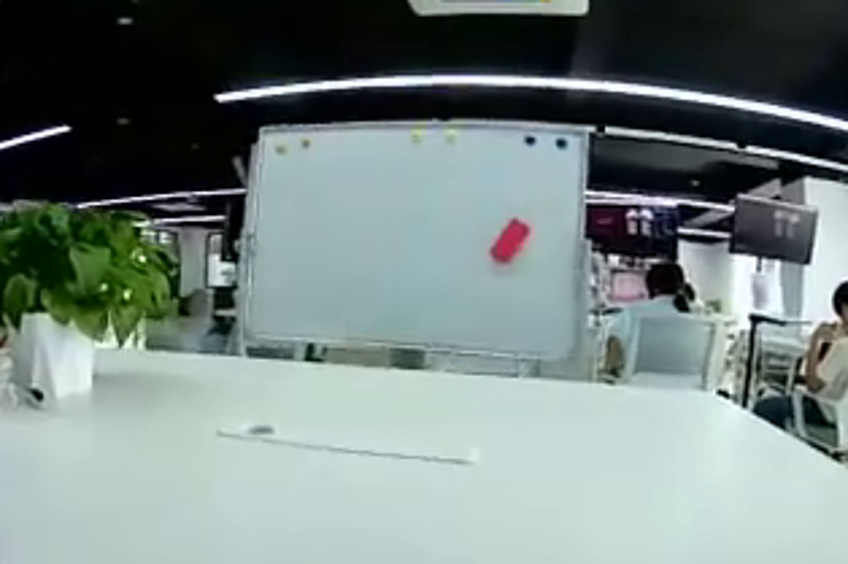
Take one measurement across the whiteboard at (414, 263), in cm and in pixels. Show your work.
Physical span ≈ 58.8 cm
Edge pixels: (413, 347), (417, 123)
Span in the image = √((417 - 413)² + (347 - 123)²) = 224 px
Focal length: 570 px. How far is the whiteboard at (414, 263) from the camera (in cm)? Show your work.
Distance = focal length × physical span / span in the image = 570 × 58.8 / 224 = 149.6 cm
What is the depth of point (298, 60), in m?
3.627
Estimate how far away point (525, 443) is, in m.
0.653
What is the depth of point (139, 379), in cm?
91.8
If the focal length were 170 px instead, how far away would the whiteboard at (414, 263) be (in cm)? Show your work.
Distance = focal length × physical span / span in the image = 170 × 58.8 / 224 = 44.6 cm
